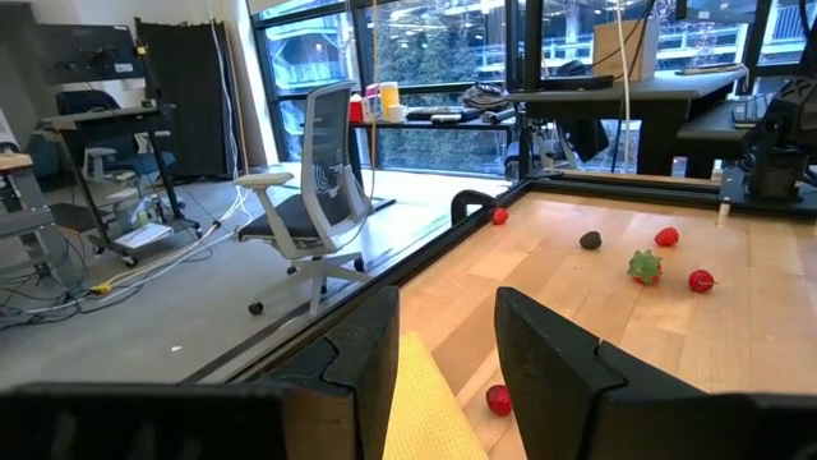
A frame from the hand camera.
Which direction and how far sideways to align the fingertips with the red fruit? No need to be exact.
0.05 m right
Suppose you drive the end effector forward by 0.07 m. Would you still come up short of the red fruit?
Yes
